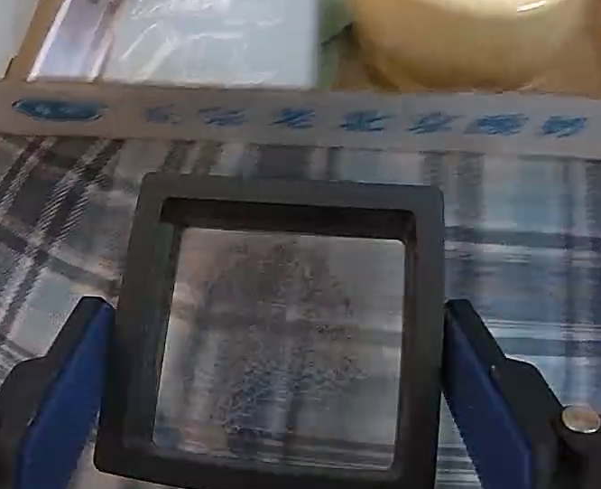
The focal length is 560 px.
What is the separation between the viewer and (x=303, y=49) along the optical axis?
147mm

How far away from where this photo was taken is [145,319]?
114mm

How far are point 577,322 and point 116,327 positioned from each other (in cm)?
12.1

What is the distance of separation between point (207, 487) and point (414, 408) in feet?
0.14

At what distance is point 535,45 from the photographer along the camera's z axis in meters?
0.13

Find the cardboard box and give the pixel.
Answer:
(272, 126)

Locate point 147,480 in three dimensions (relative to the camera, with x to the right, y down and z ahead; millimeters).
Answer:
(-30, 50, 105)

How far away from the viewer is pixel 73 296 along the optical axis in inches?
6.15

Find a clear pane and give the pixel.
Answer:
(277, 336)

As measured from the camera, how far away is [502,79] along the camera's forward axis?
137 millimetres

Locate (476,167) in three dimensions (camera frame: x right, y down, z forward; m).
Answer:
(0.053, -0.022, 0.160)

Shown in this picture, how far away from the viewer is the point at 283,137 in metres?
0.16

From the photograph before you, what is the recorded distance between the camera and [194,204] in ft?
0.40

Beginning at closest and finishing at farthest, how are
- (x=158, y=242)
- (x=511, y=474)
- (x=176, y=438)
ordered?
(x=511, y=474) → (x=158, y=242) → (x=176, y=438)

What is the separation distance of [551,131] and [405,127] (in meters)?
0.04

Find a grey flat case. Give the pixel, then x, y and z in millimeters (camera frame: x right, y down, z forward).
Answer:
(214, 29), at (-25, -62, 150)

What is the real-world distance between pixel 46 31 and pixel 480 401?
196mm

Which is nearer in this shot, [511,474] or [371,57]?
[511,474]

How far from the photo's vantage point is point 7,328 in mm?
155

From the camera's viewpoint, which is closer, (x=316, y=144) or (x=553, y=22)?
(x=553, y=22)
